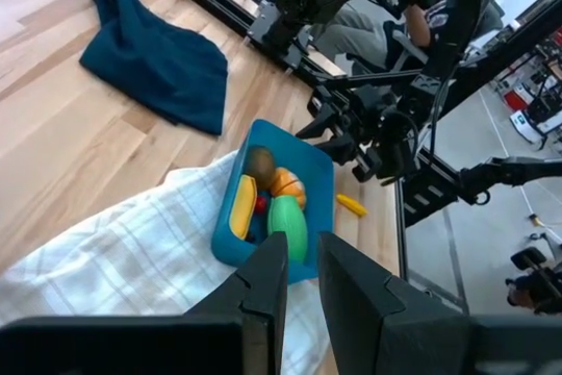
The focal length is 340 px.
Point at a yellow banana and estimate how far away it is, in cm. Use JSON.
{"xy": [345, 201], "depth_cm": 57.8}
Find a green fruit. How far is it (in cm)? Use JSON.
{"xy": [287, 222], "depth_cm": 40.1}
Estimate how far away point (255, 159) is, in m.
0.427
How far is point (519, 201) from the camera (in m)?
4.016
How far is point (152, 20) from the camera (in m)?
0.545
